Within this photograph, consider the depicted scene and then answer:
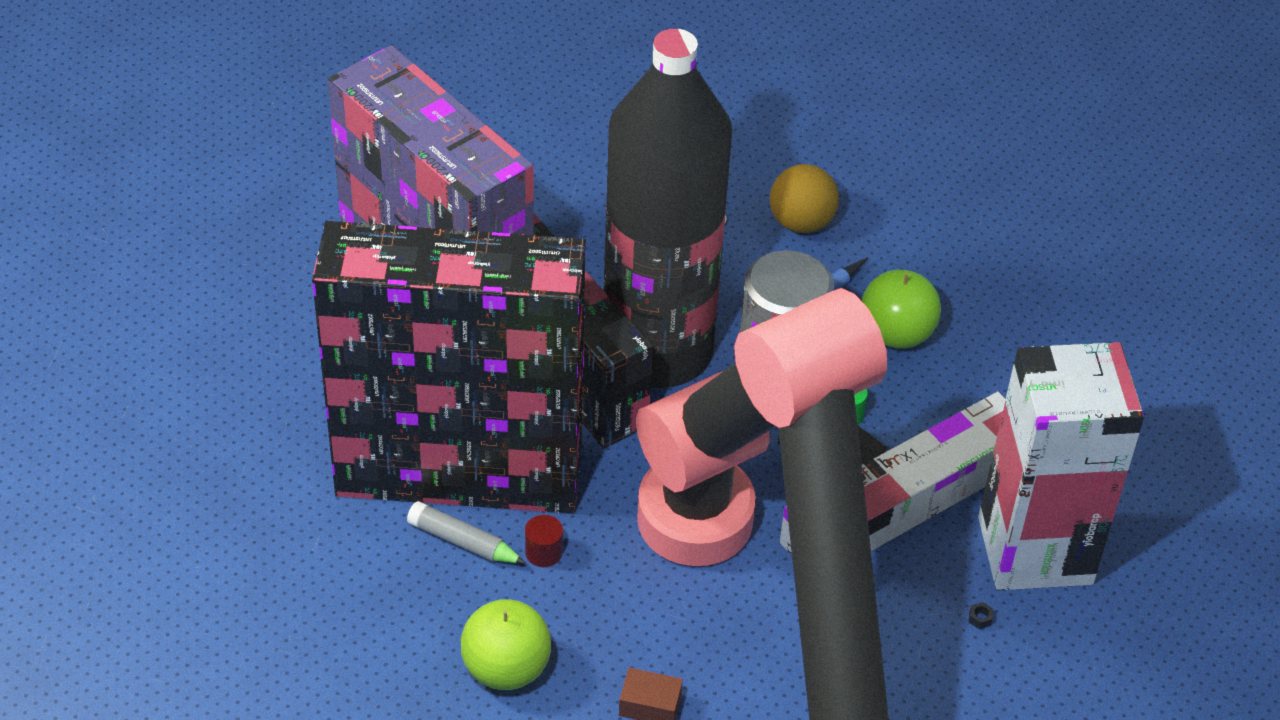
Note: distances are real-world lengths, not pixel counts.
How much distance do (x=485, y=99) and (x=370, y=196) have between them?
0.301 m

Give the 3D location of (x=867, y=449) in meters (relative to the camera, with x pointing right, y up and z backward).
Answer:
(0.169, -0.067, -1.716)

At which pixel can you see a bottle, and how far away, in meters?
(668, 209), 1.639 meters

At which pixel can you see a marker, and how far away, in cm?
(461, 534), 166.4 cm

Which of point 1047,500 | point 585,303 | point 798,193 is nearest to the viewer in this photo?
point 1047,500

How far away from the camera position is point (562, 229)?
6.218 ft

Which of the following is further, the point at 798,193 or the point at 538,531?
the point at 798,193

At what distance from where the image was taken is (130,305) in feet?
5.982

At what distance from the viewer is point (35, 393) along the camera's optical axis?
5.773 feet

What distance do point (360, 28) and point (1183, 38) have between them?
741 millimetres

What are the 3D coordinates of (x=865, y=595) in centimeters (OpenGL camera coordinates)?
(13.8, -14.4, -141.0)

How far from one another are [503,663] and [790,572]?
0.777 feet

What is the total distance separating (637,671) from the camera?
1585 millimetres

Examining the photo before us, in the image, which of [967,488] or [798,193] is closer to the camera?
[967,488]

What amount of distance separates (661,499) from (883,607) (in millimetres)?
177

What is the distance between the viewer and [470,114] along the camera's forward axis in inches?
65.21

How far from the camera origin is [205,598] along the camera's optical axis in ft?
5.376

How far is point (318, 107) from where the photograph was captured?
6.507 ft

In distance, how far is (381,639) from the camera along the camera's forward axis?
1620 mm
